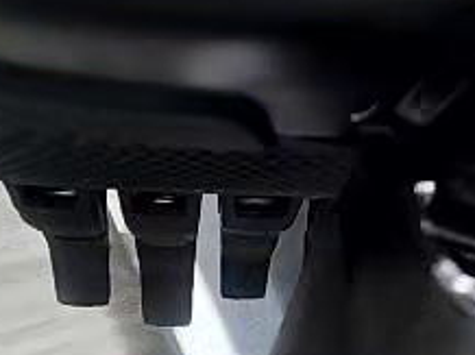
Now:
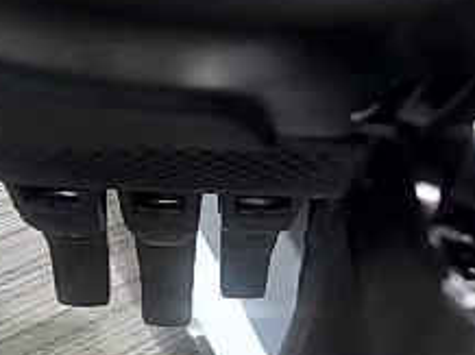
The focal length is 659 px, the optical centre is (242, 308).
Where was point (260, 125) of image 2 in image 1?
on the gripper
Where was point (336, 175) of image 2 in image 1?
on the gripper
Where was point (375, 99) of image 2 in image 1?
on the gripper
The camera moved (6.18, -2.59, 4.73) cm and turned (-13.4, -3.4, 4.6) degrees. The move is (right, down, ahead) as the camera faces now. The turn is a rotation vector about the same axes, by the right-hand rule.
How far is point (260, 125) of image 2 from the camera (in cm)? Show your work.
In image 1: it moves with the camera, so can't triangulate
Depth by eye ≈ 6.5 cm
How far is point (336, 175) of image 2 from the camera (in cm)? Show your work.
In image 1: it moves with the camera, so can't triangulate
Depth by eye ≈ 8.1 cm
